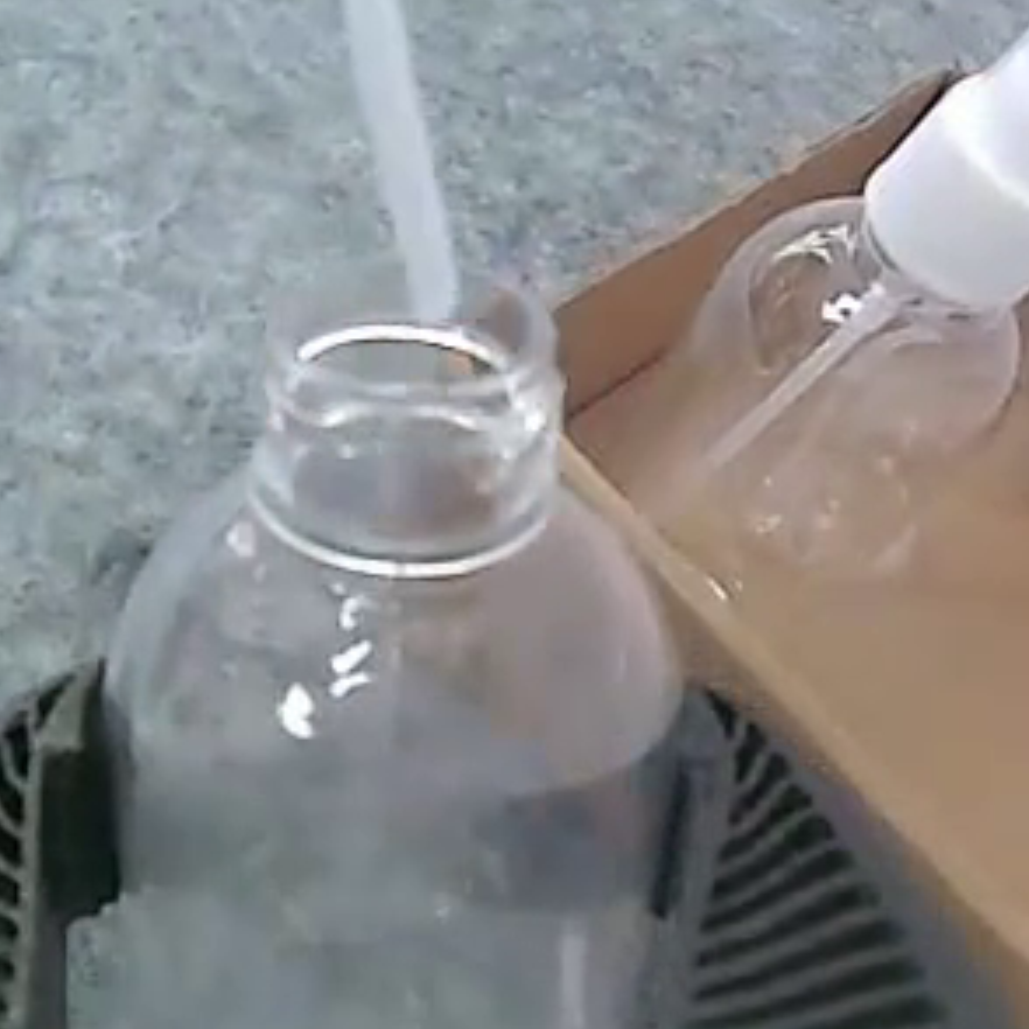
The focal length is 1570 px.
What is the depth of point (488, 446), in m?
0.110
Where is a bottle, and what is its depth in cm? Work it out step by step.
Pixel: (397, 684)
Endpoints: (124, 764), (673, 764)
Apparent size = 673 - 124 = 549 px
Physical size ~ 4.1 cm
Distance from the camera = focal length * physical size / apparent size = 1570 * 4.1 / 549 = 11.7 cm
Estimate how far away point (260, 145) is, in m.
0.319
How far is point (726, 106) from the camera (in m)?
0.372
